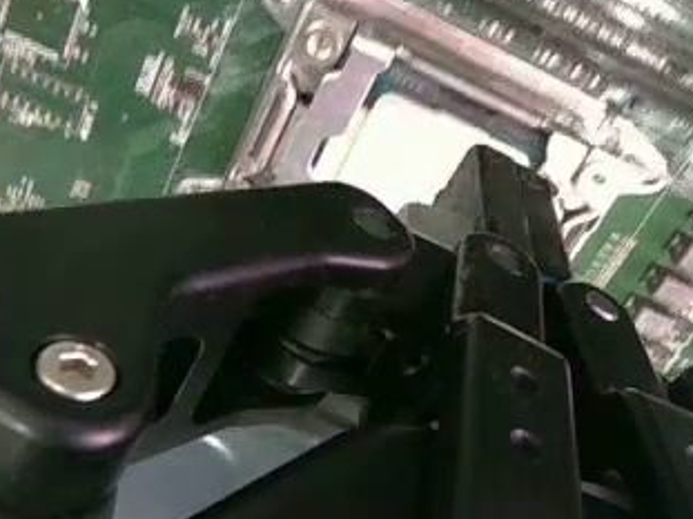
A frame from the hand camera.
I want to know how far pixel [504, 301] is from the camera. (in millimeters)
109
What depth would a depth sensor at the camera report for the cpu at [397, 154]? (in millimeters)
203
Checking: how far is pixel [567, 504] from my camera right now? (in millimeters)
76
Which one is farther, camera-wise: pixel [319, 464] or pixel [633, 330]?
pixel [633, 330]
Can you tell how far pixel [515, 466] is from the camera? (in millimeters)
78
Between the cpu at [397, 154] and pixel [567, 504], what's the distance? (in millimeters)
135
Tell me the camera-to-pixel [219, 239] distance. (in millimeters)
95
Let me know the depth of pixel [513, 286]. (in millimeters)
114
